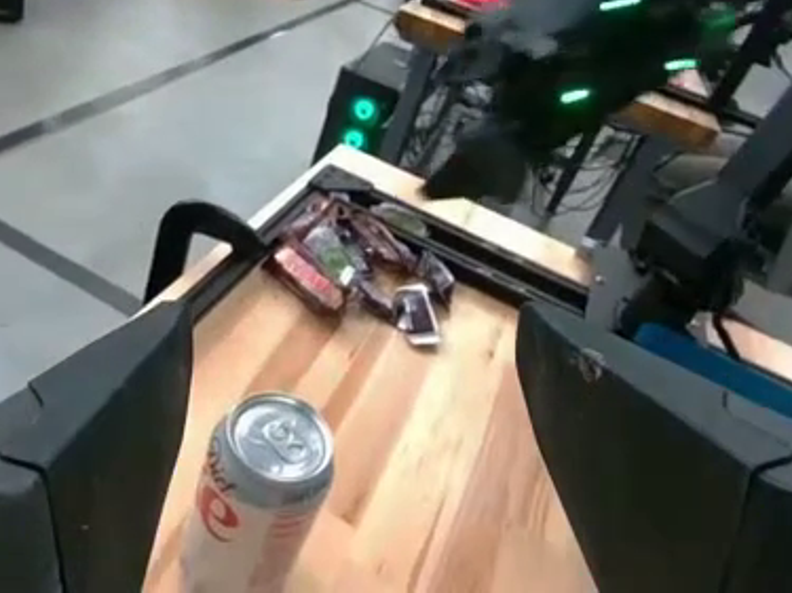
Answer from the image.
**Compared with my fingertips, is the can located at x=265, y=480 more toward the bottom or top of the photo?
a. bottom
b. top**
a.

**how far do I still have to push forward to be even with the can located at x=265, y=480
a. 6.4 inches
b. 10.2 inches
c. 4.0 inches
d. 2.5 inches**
a.

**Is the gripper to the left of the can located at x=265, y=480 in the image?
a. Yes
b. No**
b.

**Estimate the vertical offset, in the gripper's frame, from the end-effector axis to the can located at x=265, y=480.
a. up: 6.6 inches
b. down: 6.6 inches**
b.

